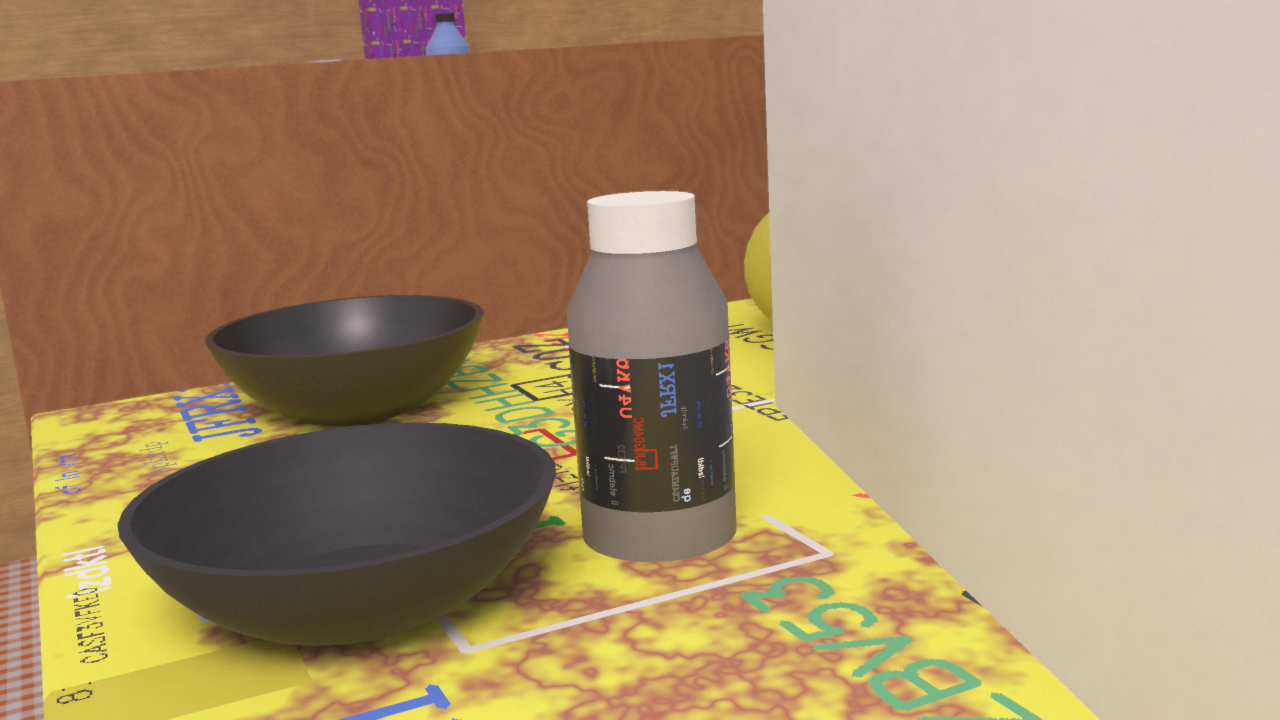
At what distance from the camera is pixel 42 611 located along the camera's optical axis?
0.347 m

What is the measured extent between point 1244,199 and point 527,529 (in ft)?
0.597

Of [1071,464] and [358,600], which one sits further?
[358,600]

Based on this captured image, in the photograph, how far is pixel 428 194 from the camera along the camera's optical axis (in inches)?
32.84

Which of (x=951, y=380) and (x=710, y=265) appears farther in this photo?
(x=710, y=265)

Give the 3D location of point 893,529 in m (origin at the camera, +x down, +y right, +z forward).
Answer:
(0.050, 0.074, 0.366)

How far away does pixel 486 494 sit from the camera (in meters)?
0.364

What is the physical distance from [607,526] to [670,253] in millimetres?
80

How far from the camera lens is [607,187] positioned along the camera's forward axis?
890 mm

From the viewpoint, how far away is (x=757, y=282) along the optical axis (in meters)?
0.580

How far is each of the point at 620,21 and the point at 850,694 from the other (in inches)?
110.74

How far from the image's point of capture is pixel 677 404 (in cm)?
34.2

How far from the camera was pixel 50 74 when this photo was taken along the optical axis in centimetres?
236.7

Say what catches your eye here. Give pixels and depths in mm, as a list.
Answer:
- bottle [651,384]: 340 mm

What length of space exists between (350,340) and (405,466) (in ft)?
0.643

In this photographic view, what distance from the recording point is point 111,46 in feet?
7.909

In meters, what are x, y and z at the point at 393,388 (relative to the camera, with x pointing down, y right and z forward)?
(0.011, -0.095, 0.480)
